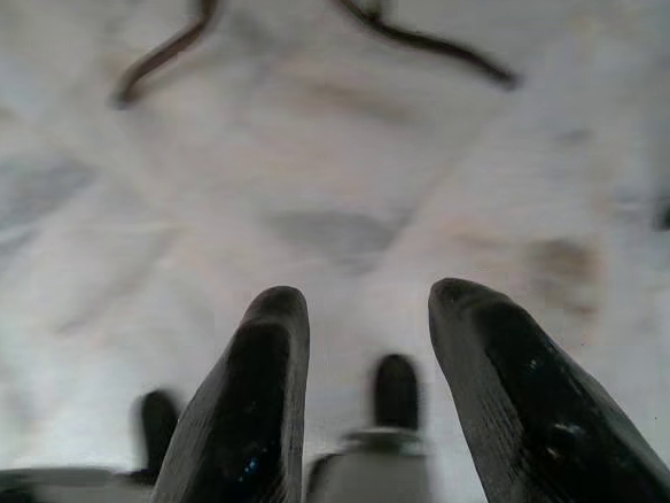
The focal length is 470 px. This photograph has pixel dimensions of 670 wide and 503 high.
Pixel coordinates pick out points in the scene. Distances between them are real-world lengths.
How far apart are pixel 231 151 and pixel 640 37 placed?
696 mm

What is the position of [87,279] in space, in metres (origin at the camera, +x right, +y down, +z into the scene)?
(-0.402, 0.046, 0.744)

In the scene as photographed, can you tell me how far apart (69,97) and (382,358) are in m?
0.701

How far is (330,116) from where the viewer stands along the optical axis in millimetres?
762

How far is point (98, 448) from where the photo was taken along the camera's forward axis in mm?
659

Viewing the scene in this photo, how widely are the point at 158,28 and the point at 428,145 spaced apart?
517mm

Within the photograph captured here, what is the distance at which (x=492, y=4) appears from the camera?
2.576ft

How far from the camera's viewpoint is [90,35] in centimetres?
82.5

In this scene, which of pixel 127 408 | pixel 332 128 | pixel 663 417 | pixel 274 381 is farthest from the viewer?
pixel 332 128

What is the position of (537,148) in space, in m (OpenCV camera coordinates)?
(0.320, -0.162, 0.738)

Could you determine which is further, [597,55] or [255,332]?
[597,55]

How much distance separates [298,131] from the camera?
2.491 feet

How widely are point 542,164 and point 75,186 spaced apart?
76.7 cm

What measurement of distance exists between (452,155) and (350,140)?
164 mm

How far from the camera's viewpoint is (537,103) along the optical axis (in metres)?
0.754

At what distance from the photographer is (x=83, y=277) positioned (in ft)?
2.446

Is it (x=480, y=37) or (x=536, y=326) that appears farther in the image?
(x=480, y=37)

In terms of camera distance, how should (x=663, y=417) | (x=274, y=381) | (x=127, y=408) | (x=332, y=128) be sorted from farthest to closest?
(x=332, y=128), (x=127, y=408), (x=663, y=417), (x=274, y=381)

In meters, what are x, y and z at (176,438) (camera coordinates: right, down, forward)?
(-0.021, 0.025, 0.062)

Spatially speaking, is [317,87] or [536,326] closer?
[536,326]

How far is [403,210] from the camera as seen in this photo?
71.0 centimetres

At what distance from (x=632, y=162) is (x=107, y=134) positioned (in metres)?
0.861

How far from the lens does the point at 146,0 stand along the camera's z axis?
0.824m
